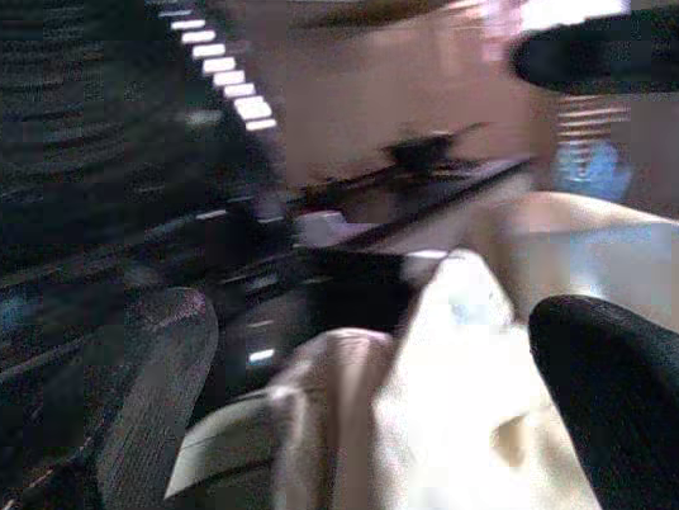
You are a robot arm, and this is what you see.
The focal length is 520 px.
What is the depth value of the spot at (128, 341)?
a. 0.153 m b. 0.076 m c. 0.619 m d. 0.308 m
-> b
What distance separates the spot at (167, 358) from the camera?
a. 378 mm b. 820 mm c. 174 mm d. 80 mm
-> d
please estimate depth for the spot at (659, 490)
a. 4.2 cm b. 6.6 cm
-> b
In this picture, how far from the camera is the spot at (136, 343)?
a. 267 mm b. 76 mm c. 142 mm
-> b
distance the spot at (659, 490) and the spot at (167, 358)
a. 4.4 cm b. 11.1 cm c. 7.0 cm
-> c
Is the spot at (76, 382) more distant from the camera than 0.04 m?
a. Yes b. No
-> a
